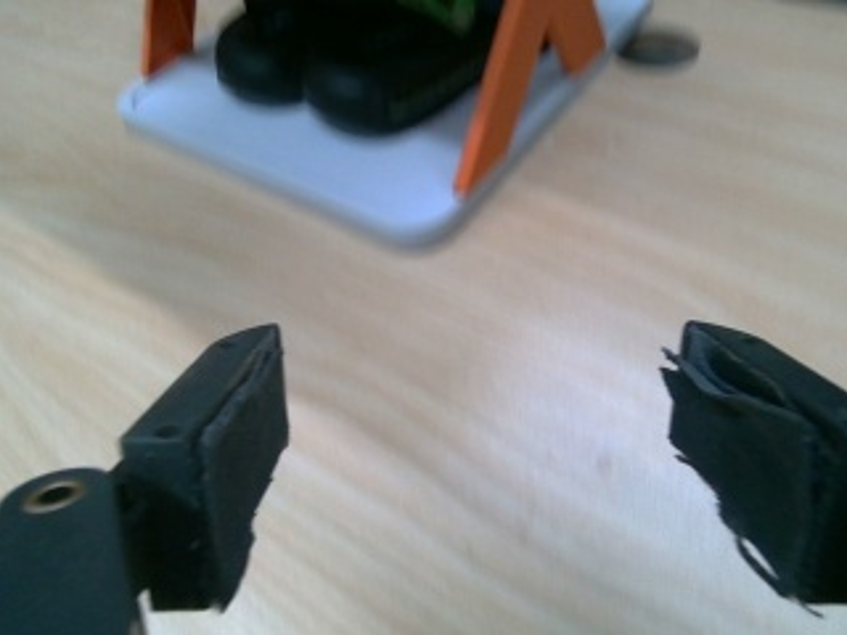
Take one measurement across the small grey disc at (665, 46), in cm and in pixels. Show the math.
Actual size ≈ 4.3 cm
Edges: (623, 46), (700, 46)
Size in the image = 700 − 623 = 77 px
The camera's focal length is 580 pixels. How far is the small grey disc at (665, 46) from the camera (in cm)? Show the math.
Depth = focal length × actual size / size in the image = 580 × 4.3 / 77 = 32.4 cm
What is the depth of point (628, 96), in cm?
30.8
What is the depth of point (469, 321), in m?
0.233
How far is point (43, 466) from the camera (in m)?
0.216
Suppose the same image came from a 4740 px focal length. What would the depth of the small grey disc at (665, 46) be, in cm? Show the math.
Depth = focal length × actual size / size in the image = 4740 × 4.3 / 77 = 264.7 cm
